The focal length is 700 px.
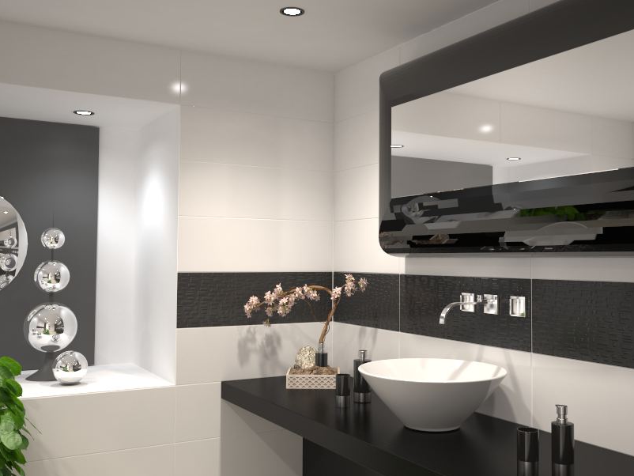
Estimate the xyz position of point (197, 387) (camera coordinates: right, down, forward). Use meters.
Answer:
(-0.60, 0.75, 3.55)

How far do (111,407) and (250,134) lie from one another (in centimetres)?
153

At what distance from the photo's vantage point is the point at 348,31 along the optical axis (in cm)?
323

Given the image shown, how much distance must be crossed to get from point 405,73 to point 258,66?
41.9 inches

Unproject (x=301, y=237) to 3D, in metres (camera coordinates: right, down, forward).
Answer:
(-0.08, 0.00, 3.85)

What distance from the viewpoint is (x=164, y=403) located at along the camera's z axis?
11.4ft

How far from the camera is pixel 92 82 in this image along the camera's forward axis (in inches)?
131

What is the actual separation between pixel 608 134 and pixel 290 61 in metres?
2.08

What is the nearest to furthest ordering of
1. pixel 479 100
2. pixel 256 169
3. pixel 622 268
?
1. pixel 622 268
2. pixel 479 100
3. pixel 256 169

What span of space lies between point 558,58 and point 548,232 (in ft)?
1.83

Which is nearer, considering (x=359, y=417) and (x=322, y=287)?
(x=359, y=417)

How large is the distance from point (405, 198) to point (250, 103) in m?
1.21

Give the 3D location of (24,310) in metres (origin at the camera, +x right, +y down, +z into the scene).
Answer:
(-1.62, 0.40, 3.94)

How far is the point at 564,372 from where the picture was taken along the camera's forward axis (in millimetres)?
2479

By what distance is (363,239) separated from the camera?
3.68m

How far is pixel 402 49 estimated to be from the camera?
11.1 feet

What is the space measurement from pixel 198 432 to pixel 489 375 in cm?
158

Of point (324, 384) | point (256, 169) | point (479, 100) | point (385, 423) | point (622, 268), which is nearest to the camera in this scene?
point (622, 268)

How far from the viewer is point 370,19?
3065 mm

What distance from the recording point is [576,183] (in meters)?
2.13

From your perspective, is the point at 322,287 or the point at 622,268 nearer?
the point at 622,268

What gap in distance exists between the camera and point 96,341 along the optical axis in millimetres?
4147

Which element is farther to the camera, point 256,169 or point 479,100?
point 256,169
